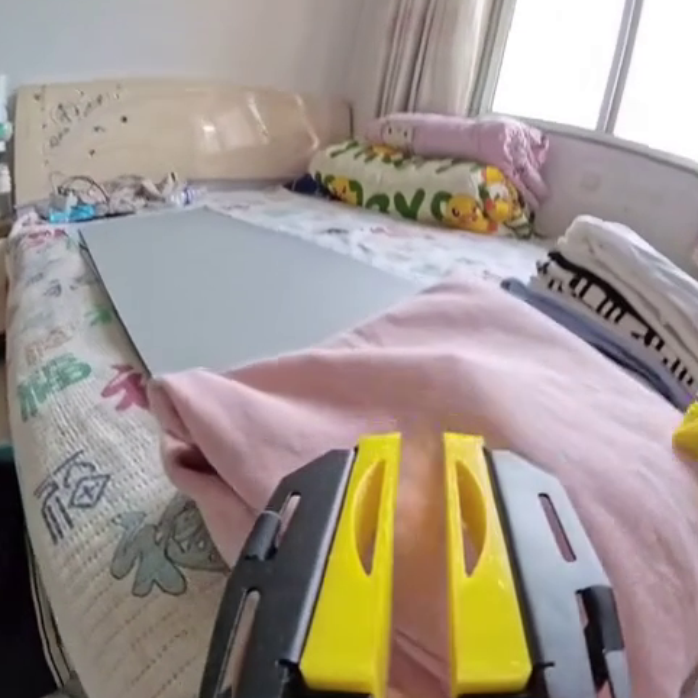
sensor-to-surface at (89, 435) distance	0.42 m
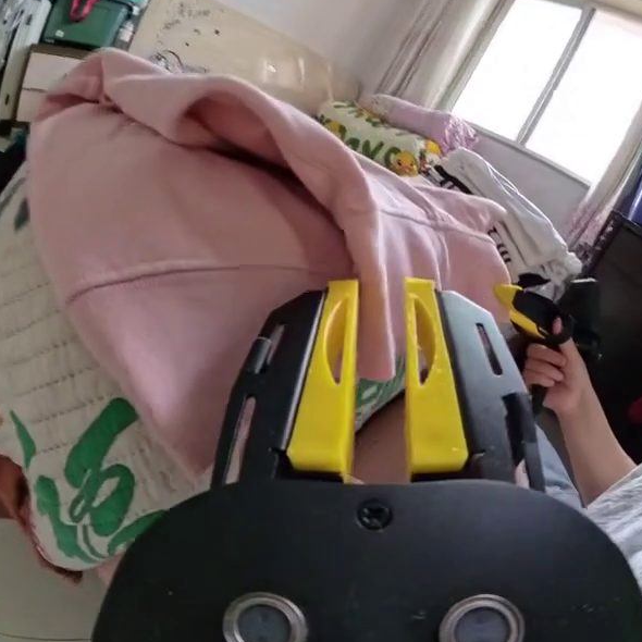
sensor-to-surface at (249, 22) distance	2.11 m
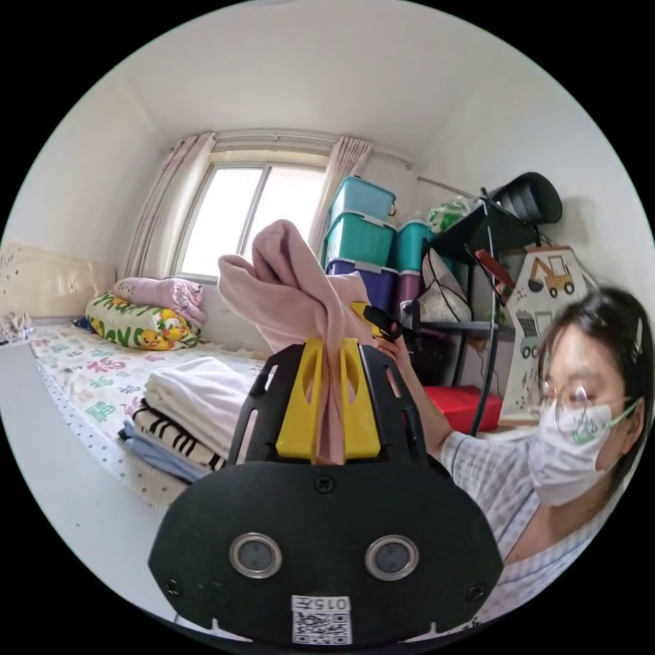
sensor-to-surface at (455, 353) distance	1.48 m
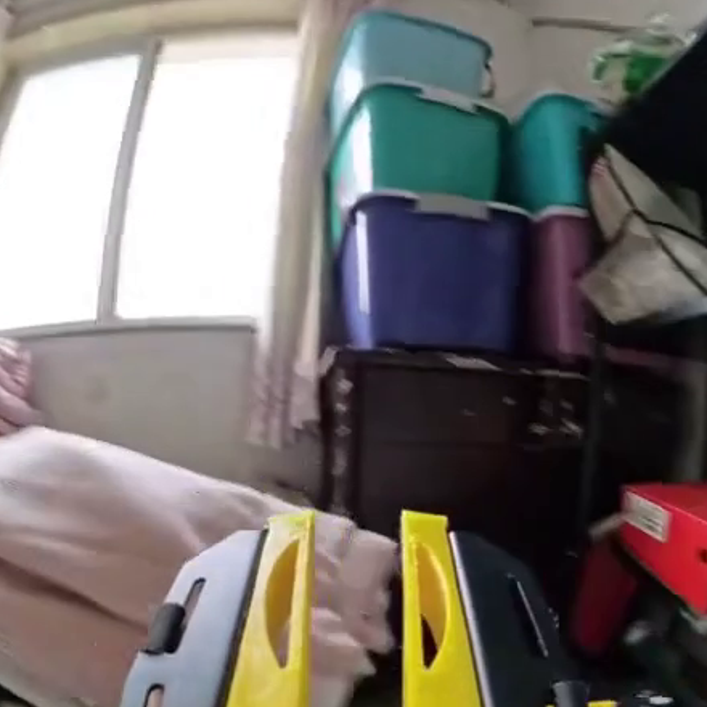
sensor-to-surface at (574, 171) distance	1.27 m
